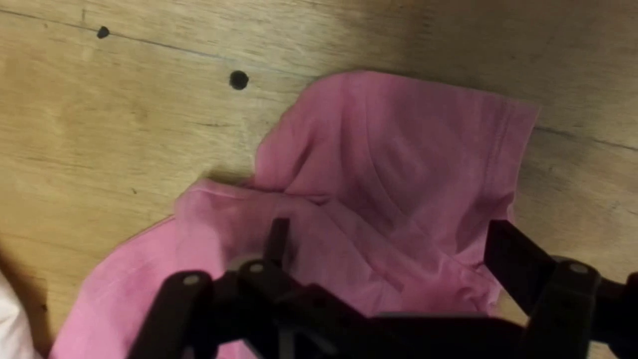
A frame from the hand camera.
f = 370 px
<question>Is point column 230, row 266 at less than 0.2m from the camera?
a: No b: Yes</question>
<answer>b: Yes</answer>
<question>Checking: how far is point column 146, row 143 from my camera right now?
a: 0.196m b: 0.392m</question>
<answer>a: 0.196m</answer>
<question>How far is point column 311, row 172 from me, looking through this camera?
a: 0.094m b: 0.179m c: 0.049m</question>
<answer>b: 0.179m</answer>
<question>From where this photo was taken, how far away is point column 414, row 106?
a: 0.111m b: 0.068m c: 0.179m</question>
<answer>c: 0.179m</answer>
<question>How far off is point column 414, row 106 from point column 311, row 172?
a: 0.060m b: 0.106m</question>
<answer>a: 0.060m</answer>
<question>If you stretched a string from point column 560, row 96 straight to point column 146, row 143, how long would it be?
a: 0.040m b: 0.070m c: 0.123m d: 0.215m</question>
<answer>d: 0.215m</answer>
